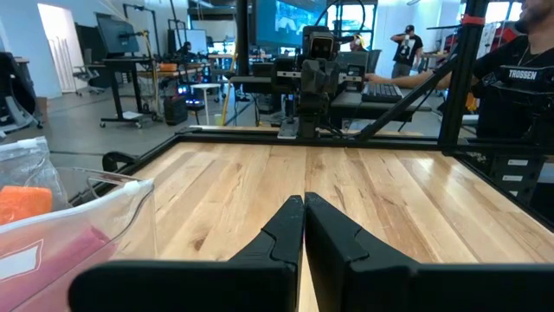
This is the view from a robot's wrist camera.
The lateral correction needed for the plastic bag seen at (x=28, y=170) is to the left.
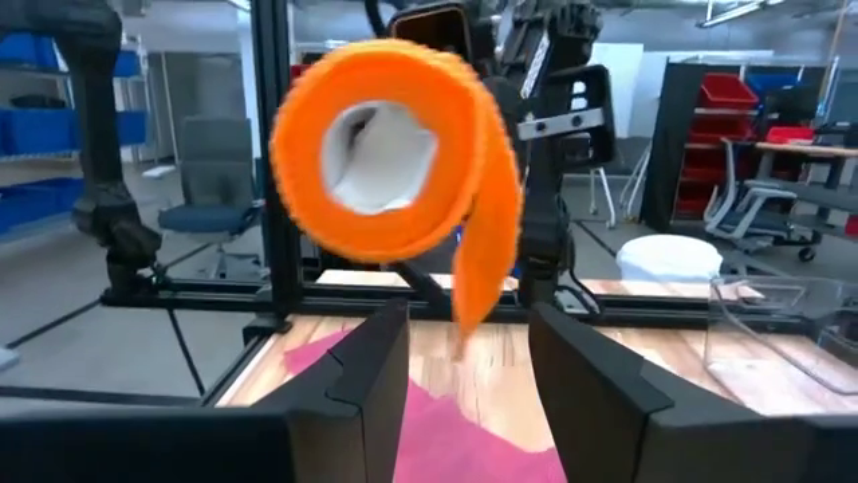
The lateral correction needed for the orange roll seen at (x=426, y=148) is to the left.
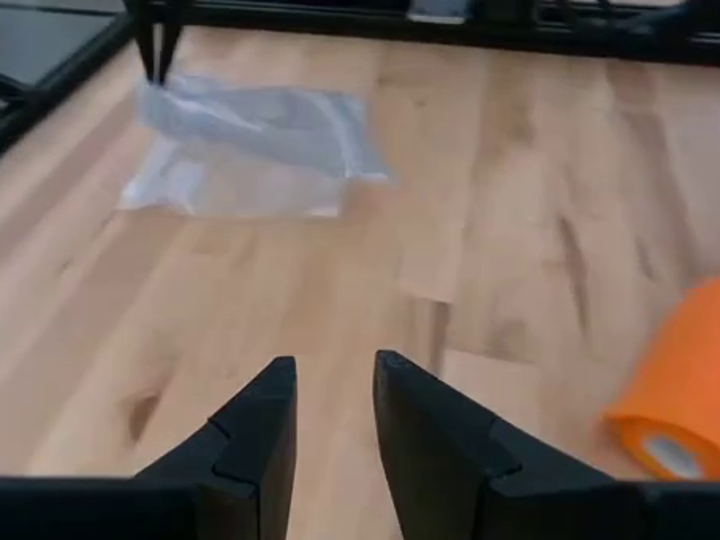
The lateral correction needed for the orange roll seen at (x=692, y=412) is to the right.
